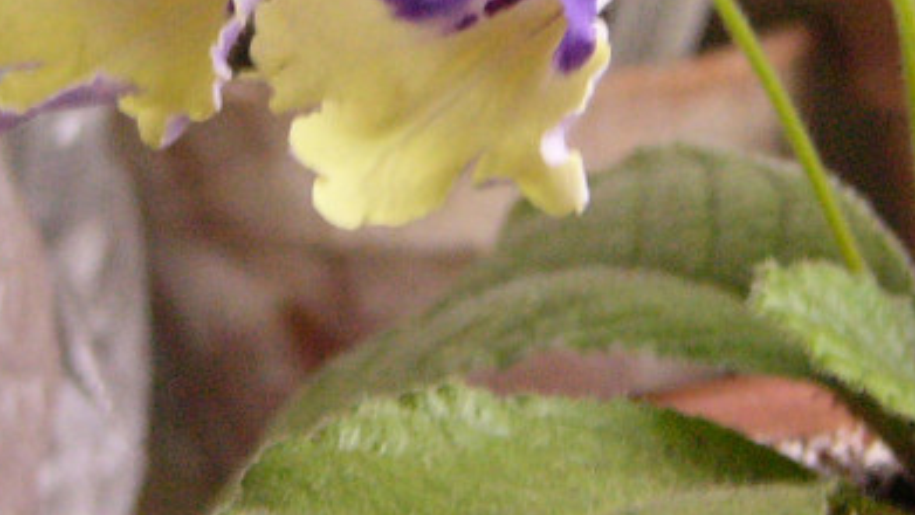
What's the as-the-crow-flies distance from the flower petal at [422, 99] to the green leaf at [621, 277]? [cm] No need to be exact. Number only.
7
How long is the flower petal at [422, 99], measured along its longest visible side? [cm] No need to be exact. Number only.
3
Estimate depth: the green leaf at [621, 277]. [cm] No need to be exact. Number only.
31
